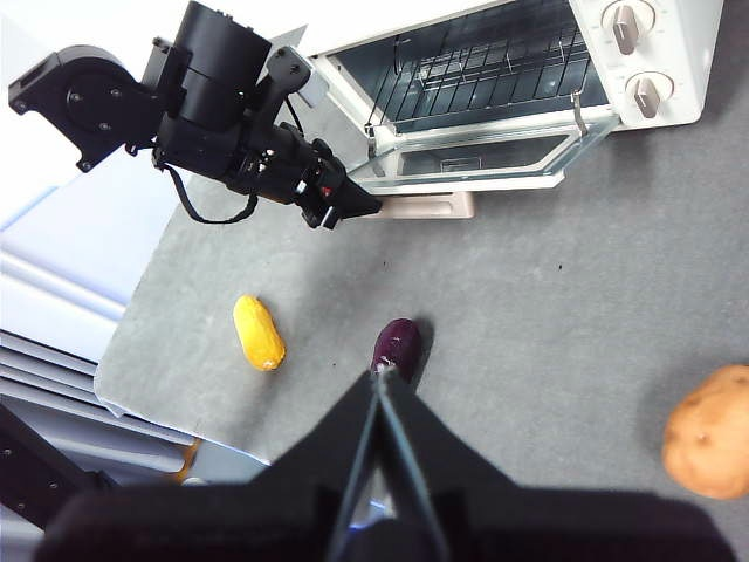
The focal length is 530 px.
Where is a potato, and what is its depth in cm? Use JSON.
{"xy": [709, 431], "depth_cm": 33.5}
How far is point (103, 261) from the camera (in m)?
1.547
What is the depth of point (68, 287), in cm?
150.4
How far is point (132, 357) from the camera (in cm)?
87.0
